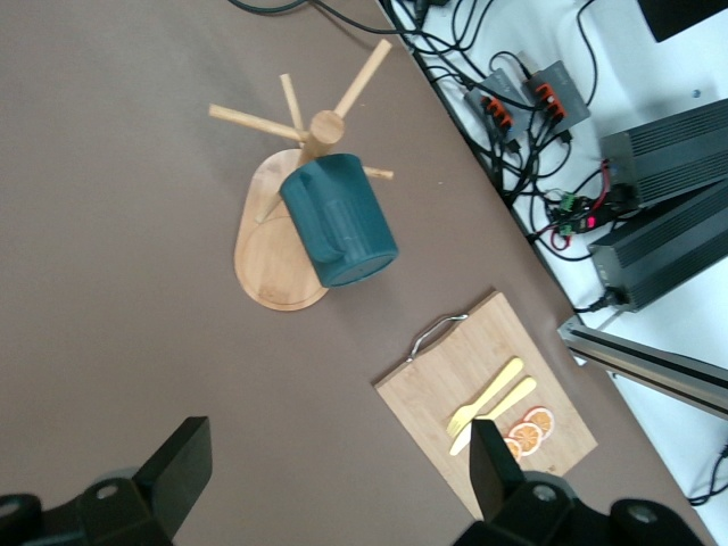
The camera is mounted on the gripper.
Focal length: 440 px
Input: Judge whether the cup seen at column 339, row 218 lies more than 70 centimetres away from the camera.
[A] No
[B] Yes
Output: A
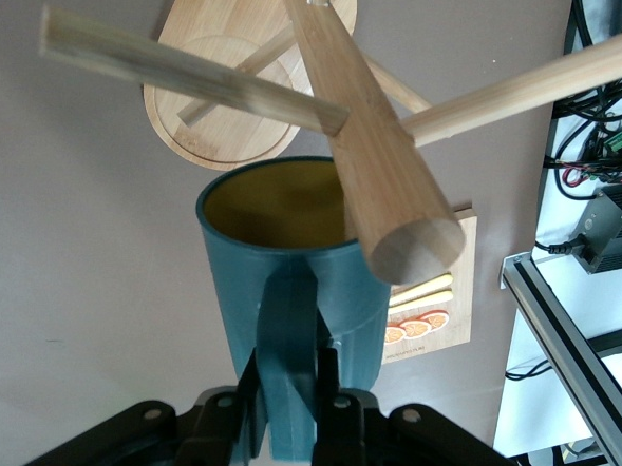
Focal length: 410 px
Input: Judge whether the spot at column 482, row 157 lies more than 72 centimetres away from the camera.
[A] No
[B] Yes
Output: A
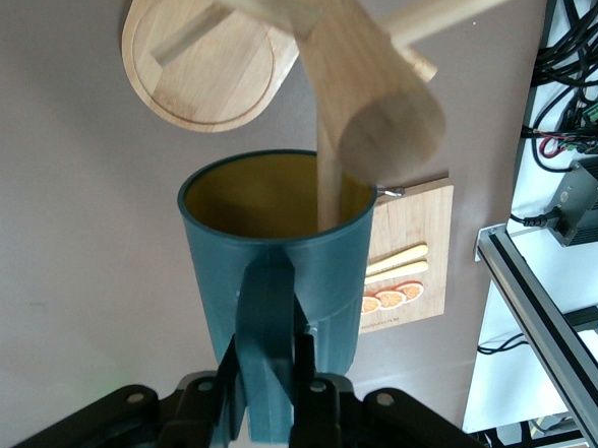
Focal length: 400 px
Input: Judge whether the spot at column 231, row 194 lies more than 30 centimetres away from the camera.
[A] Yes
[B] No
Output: B
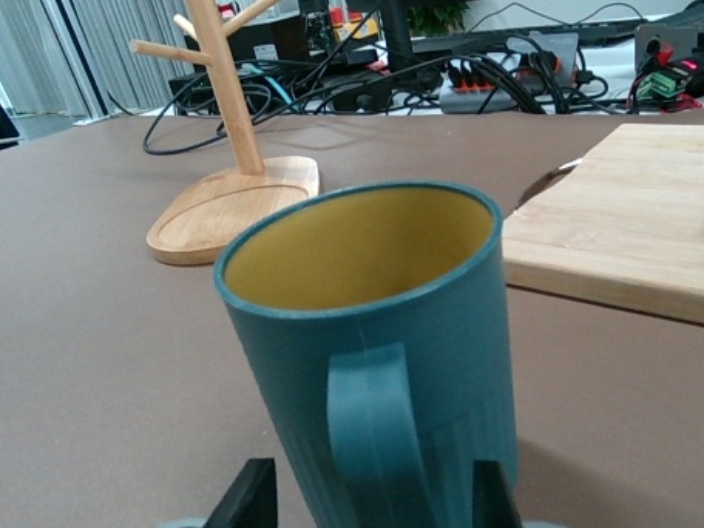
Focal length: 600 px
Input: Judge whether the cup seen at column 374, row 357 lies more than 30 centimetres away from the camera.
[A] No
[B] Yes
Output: A
